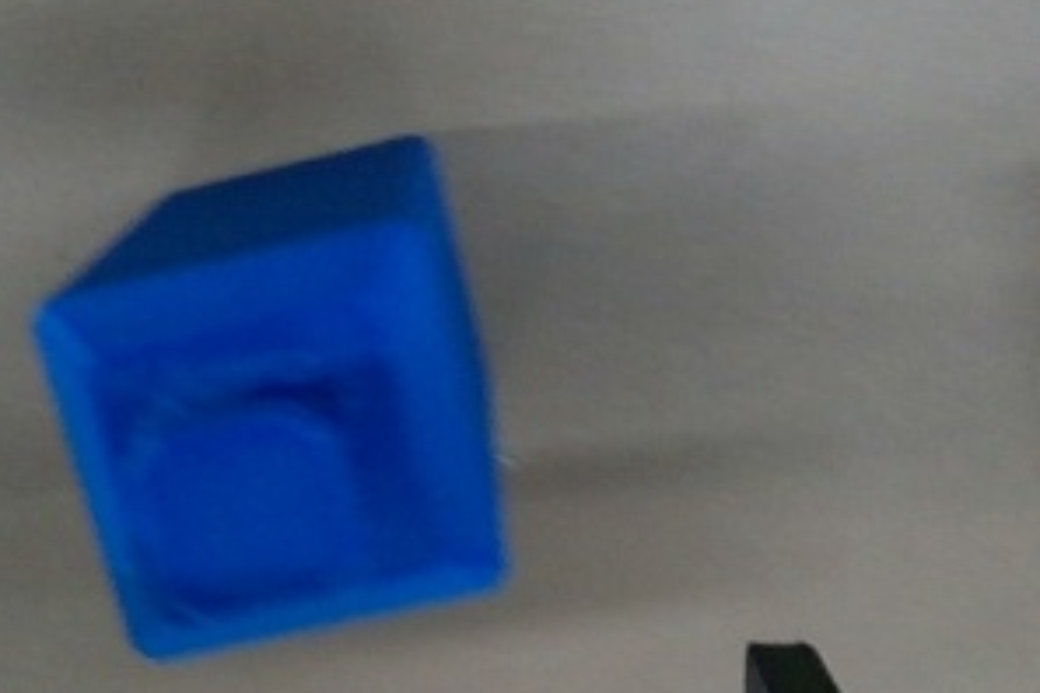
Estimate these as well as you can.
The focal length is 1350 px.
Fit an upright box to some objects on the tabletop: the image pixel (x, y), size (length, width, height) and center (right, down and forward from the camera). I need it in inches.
1. blue plastic cube: [271, 390], [1.9, 1.8, 2.7], [-1.1, 0.0, 7.3] in

